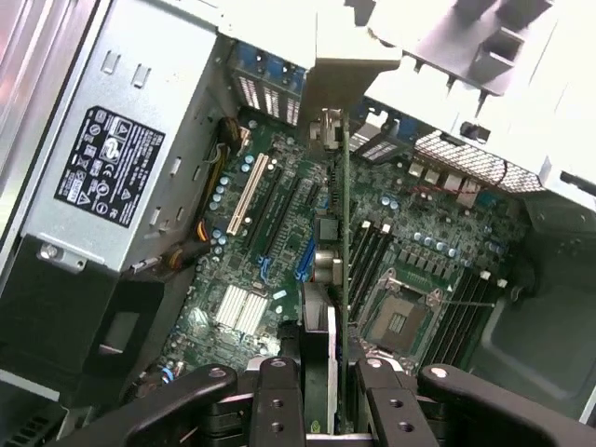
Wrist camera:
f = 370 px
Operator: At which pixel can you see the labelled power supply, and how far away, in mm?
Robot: 122,168, 229 mm
